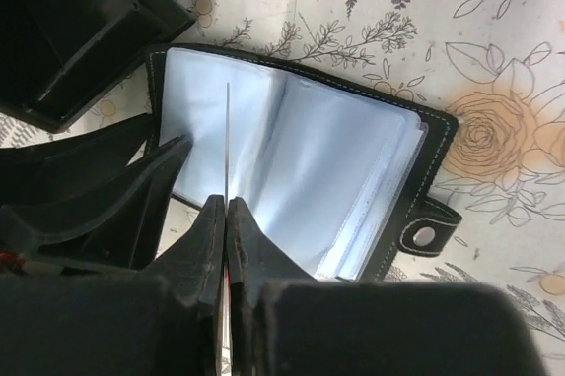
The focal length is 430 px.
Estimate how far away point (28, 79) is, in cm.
25.1
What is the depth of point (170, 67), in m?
0.229
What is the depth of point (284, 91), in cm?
21.7
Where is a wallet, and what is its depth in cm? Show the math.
Pixel: (317, 148)
Endpoints: (155, 118), (458, 221)
Size in pixels = √((458 - 155)² + (221 - 118)²) = 320 px
Real size ≈ 16.7 cm
Depth = focal length × real size / size in pixels = 430 × 16.7 / 320 = 22.4 cm
